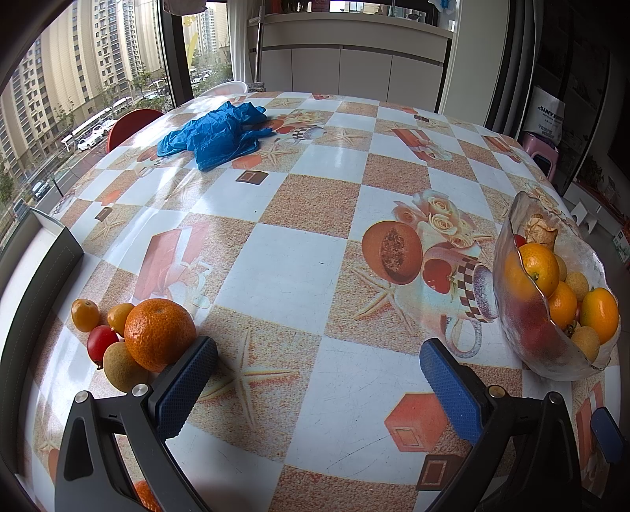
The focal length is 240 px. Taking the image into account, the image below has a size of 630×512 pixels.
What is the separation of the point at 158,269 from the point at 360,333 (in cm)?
13.5

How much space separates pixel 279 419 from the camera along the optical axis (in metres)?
0.093

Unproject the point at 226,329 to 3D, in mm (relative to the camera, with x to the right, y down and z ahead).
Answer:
(-47, 31, 118)

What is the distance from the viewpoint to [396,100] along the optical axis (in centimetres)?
109.7

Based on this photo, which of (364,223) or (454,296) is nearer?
(454,296)

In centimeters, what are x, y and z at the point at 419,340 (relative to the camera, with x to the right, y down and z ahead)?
(5.4, 3.7, 11.6)

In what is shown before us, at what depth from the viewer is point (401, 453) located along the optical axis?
82 mm

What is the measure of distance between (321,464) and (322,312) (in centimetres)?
7.7

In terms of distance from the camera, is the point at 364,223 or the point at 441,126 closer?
the point at 364,223

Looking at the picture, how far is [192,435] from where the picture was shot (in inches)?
3.32

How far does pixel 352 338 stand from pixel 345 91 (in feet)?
4.913

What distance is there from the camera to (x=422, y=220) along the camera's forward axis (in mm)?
169

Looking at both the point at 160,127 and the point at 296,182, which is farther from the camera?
the point at 160,127

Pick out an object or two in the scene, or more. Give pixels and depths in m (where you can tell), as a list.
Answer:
- cherry tomato (101, 344)
- brown longan (123, 366): 0.082 m
- table (275, 267): 0.142 m

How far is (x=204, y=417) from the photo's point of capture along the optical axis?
3.56 inches

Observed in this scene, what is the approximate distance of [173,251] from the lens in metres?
0.150

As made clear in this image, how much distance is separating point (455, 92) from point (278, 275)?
1.377 meters

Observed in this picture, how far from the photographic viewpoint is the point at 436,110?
3.493 ft
